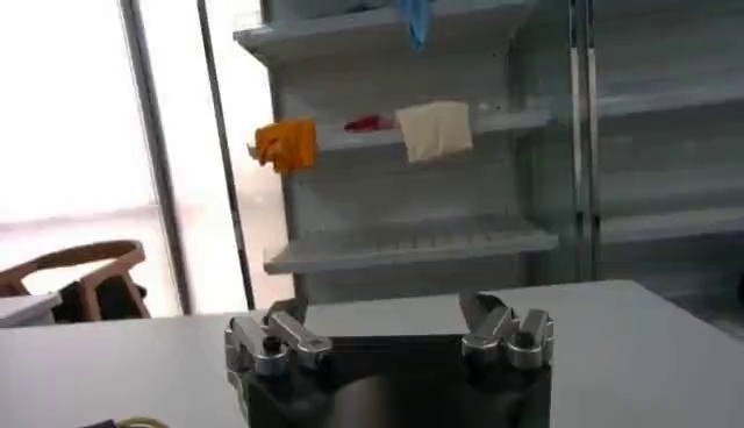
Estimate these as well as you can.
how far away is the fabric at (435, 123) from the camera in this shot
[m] 1.103
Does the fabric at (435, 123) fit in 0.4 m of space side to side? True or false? true
